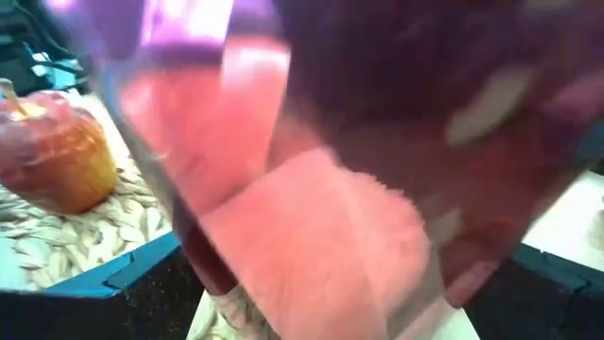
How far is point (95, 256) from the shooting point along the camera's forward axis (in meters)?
0.20

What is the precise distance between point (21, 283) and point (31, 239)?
0.04 metres

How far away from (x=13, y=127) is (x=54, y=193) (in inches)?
1.86

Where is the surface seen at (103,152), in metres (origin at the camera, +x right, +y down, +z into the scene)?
(-0.147, -0.015, 0.225)

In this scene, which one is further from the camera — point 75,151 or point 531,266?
point 75,151

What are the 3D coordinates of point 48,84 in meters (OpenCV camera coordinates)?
(-0.406, -0.142, 0.487)

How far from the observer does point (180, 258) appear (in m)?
0.08

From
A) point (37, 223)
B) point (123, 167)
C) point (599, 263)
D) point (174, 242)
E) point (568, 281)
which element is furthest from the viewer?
point (123, 167)

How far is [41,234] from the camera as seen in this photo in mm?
226

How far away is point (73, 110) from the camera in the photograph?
0.21 meters

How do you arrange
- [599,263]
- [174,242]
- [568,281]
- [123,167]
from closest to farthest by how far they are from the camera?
[568,281] → [174,242] → [599,263] → [123,167]

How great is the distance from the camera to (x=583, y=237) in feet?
0.58

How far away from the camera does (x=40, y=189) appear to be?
7.94 inches

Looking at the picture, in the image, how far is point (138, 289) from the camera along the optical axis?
64mm

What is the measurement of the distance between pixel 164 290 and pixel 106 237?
180 millimetres

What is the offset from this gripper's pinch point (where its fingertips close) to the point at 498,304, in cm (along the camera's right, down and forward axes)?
(3.9, 1.4, -3.3)

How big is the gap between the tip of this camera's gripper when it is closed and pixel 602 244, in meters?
0.17

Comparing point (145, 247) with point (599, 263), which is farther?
point (599, 263)

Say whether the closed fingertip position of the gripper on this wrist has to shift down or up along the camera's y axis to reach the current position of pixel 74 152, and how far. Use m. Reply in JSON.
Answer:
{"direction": "up", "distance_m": 0.032}

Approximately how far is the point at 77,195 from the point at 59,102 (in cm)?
6.7

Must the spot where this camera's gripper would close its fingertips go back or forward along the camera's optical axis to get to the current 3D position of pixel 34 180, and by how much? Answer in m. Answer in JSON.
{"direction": "forward", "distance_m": 0.087}

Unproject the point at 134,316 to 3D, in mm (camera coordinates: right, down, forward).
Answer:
(-34, 30, 63)

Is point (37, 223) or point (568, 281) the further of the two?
point (37, 223)

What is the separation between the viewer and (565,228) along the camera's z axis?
0.18 metres

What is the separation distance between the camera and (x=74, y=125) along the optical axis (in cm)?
20.5

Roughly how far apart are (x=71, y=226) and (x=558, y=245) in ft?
1.07

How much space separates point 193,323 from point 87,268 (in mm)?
91
